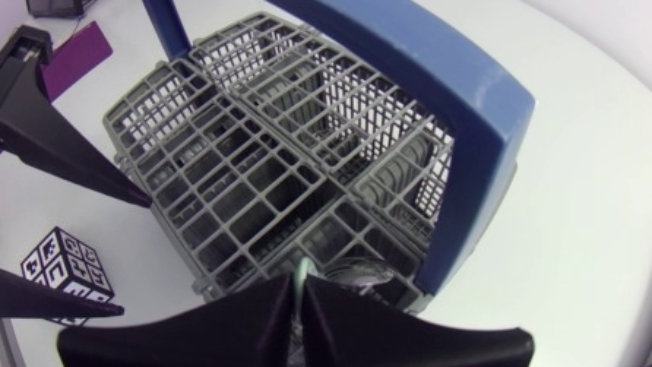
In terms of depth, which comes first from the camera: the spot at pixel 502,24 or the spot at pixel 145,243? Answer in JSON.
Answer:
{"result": "spot at pixel 145,243"}
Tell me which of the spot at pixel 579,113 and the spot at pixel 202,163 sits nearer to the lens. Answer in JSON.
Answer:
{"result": "spot at pixel 202,163"}
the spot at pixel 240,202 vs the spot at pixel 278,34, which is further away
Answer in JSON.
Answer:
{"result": "spot at pixel 278,34"}
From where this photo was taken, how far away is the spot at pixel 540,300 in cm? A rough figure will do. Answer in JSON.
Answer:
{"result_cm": 22}
